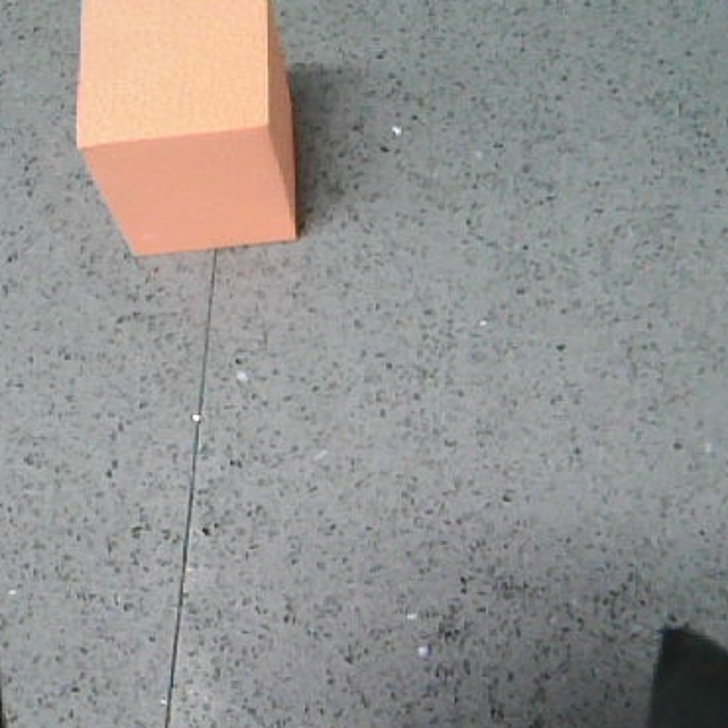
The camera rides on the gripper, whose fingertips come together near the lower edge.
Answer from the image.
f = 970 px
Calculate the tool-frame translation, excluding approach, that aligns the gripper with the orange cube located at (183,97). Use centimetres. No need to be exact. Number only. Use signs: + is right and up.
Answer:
(-4, 7)
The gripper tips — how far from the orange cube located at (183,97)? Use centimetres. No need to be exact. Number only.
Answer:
24
